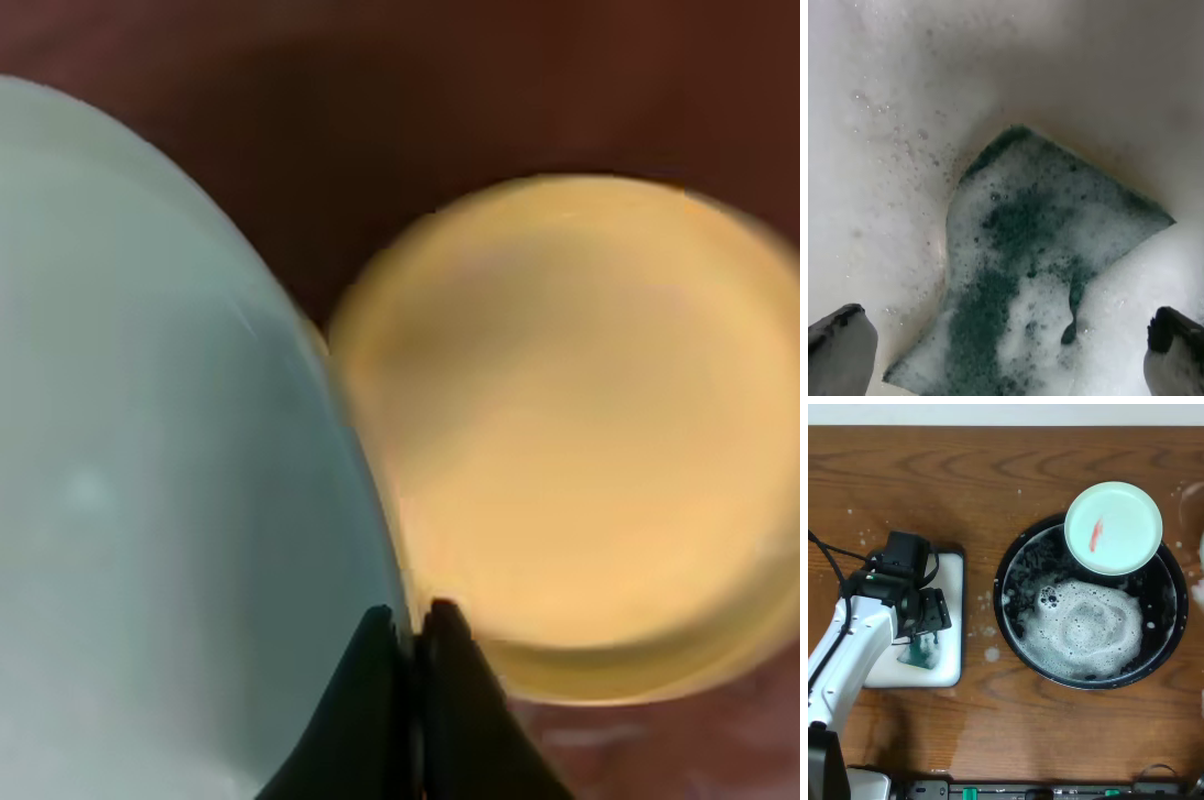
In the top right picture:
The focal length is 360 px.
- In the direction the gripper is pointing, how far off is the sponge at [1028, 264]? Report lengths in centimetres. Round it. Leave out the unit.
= 5
